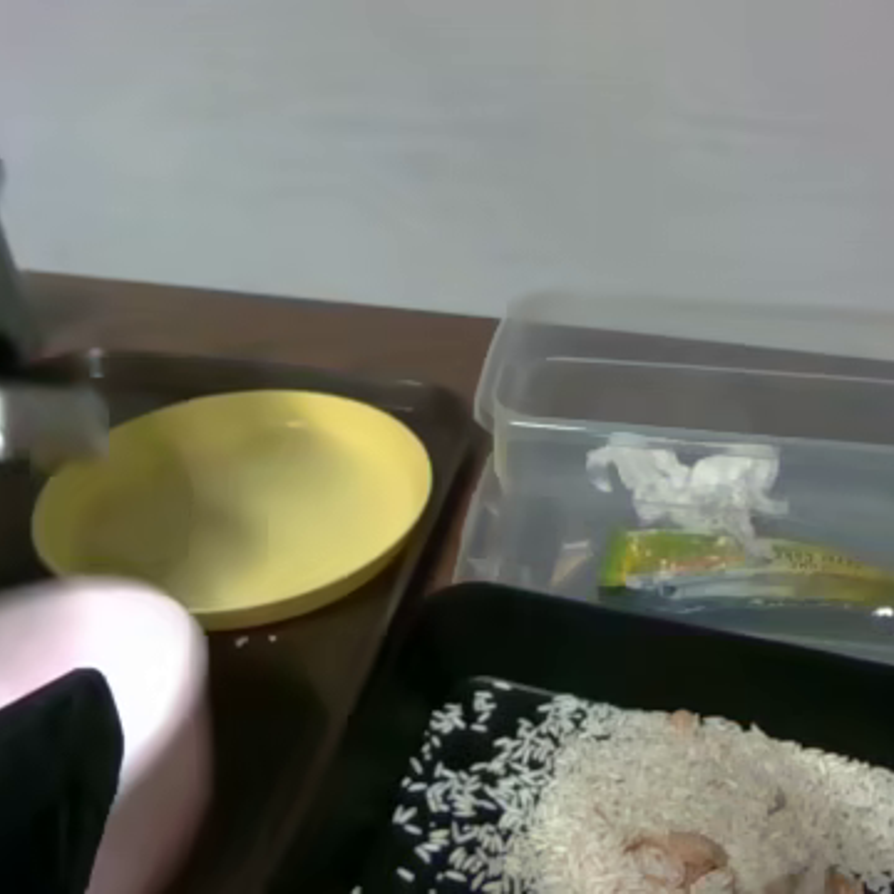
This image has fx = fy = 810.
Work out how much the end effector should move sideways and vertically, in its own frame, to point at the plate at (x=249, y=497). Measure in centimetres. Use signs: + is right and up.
[-12.8, -12.3]
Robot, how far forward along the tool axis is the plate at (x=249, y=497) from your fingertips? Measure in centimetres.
28.7
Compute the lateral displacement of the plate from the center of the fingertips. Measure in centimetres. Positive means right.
-12.8
